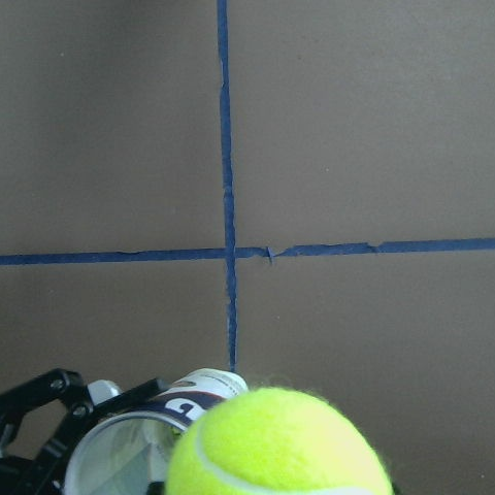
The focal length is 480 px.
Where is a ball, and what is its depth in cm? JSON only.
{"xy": [276, 443], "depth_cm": 14.0}
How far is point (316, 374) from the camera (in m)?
0.423
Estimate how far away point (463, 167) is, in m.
0.425
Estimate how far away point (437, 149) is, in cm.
43.0
